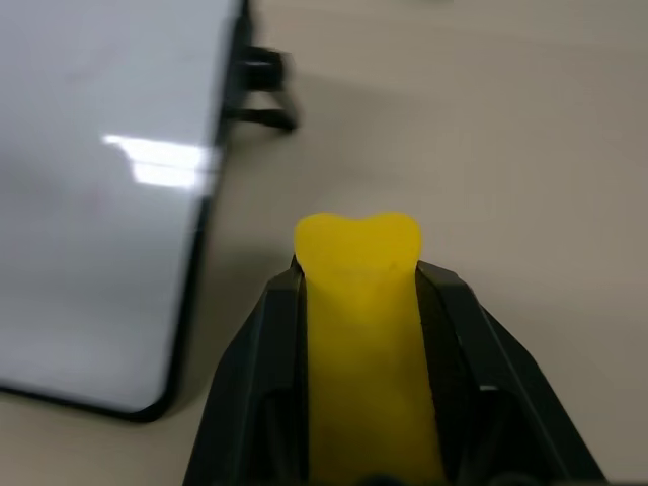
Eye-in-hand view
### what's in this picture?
a blurry view of black gripper parts around a yellow piece, above a pale beige surface with a shiny, dark-edged white panel on the left.

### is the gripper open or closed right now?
the black parts on either side are apart, with a yellow piece filling the gap, so it's not fully closed.

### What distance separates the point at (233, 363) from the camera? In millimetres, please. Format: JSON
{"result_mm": 67}

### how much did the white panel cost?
can't tell from a photo

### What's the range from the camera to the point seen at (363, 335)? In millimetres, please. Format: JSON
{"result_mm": 86}

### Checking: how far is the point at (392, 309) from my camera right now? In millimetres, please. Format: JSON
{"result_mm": 89}

